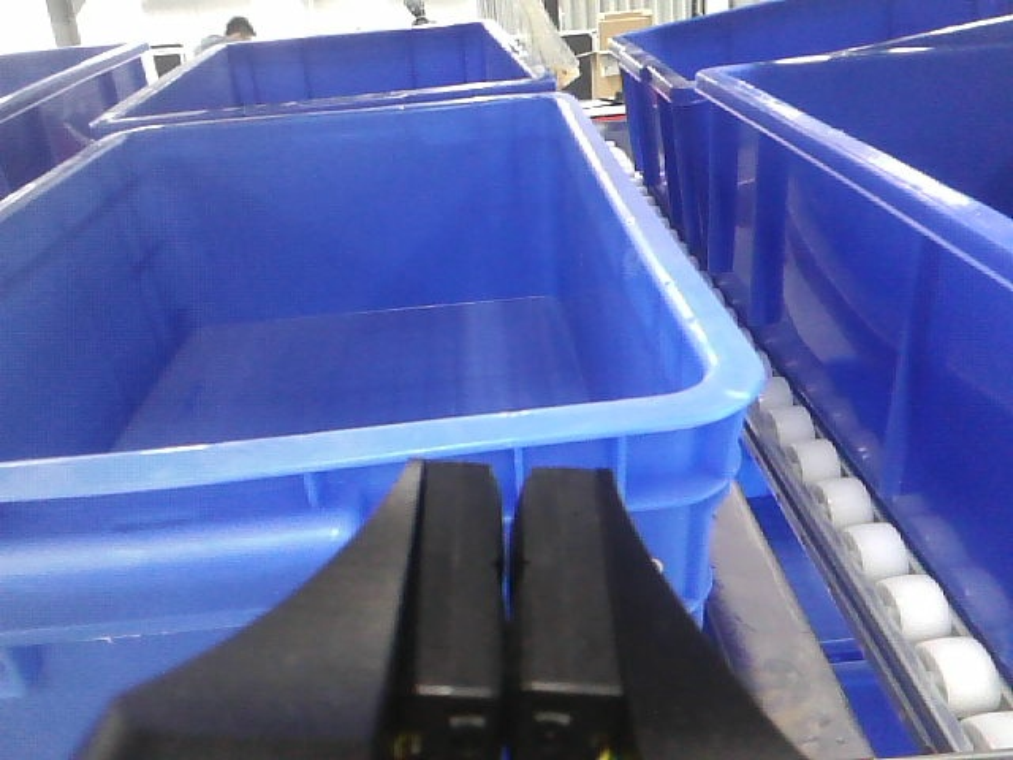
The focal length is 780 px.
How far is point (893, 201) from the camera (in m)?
0.33
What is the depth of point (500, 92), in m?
0.59
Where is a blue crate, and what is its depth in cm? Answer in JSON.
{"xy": [423, 64], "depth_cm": 101.6}
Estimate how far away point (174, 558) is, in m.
0.20
